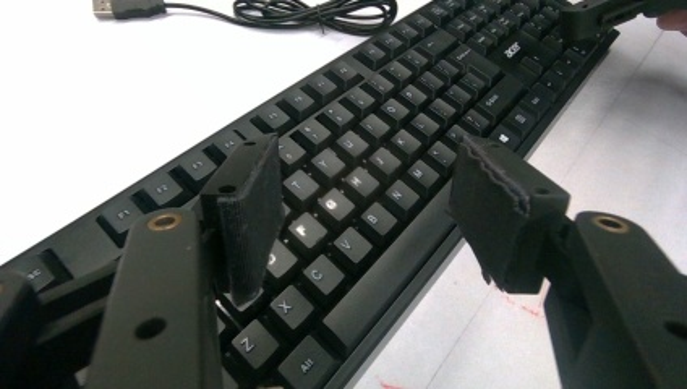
In this picture, how far from the camera is pixel (460, 135)?
[A] 11 cm [B] 20 cm
Answer: [B] 20 cm
From the camera, how far is pixel (268, 342)?
[A] 24 cm [B] 13 cm
Answer: [B] 13 cm
What is the direct line distance between pixel (33, 83) and pixel (54, 342)?
[A] 15 cm [B] 10 cm [C] 7 cm [D] 22 cm
Answer: [D] 22 cm
Taking pixel (33, 83) as the reference, how far behind it is pixel (587, 138) in depth?
[A] 1 cm [B] 4 cm [C] 7 cm [D] 2 cm
Answer: [B] 4 cm
Which is closer to where the photo was taken from, pixel (54, 342) or pixel (425, 235)?
[A] pixel (54, 342) [B] pixel (425, 235)
Answer: [A] pixel (54, 342)
Let me know the depth of pixel (290, 281).
[A] 15 cm [B] 22 cm
Answer: [A] 15 cm
